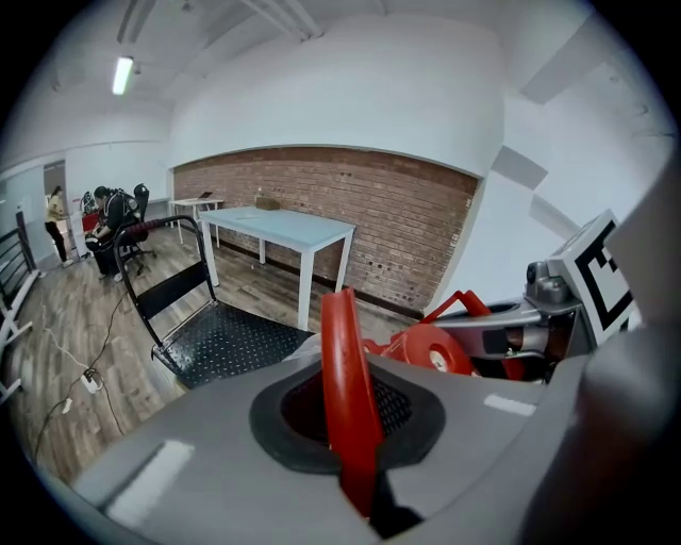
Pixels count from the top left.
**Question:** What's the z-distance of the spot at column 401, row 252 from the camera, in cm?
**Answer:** 138.4cm

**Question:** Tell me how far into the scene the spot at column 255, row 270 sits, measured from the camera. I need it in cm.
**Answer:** 182.5cm

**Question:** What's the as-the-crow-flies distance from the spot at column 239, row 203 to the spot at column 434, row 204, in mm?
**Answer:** 2298mm

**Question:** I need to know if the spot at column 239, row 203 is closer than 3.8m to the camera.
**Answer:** Yep

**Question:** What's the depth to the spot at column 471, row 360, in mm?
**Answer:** 113mm

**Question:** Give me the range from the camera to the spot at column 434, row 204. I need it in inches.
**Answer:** 44.9in

